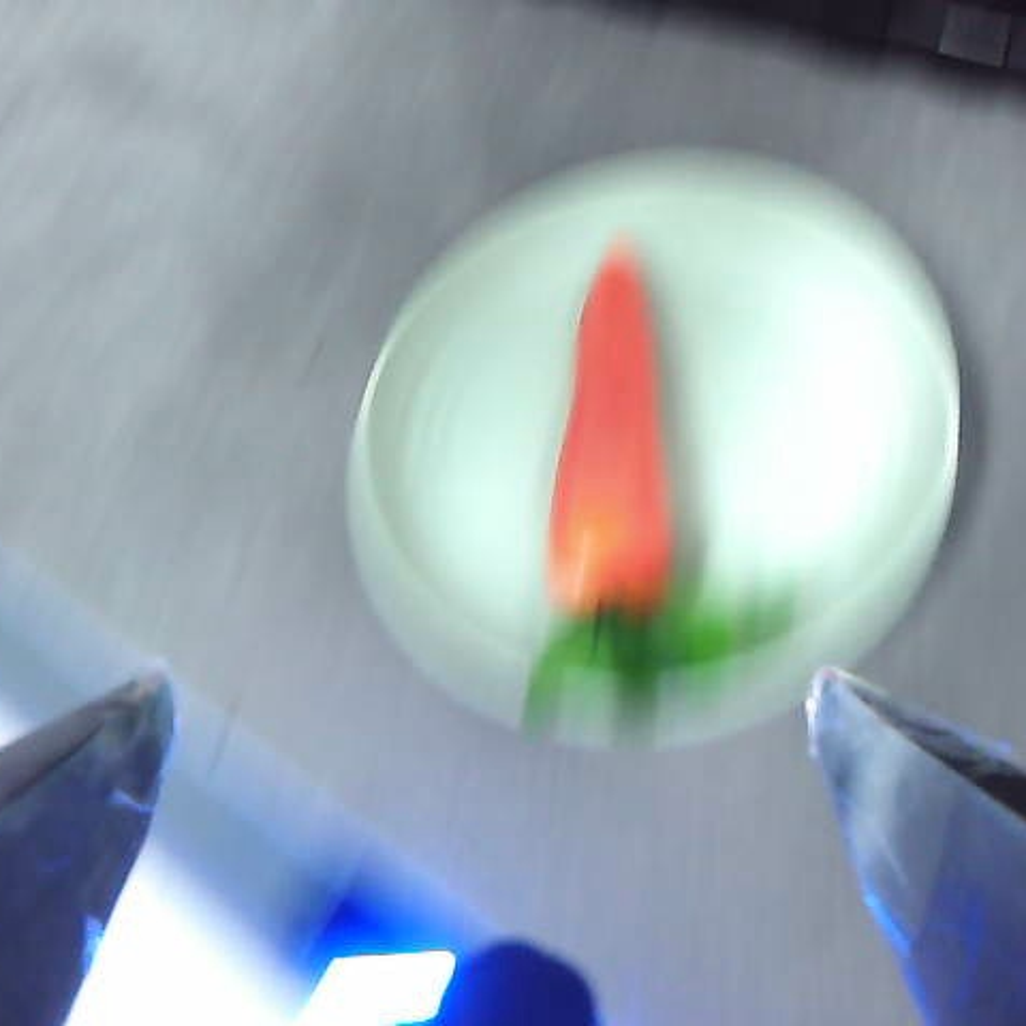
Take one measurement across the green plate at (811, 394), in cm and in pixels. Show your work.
Real size ≈ 20.1 cm
Edge pixels: (361, 405), (951, 481)
Size in the image = √((951 − 361)² + (481 − 405)²) = 595 px
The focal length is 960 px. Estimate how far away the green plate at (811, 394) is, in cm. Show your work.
Depth = focal length × real size ÷ size in the image = 960 × 20.1 ÷ 595 = 32.4 cm
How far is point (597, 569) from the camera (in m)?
0.288
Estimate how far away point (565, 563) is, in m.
0.297
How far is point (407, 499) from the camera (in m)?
0.362
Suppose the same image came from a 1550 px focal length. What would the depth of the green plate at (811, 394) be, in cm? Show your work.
Depth = focal length × real size ÷ size in the image = 1550 × 20.1 ÷ 595 = 52.4 cm
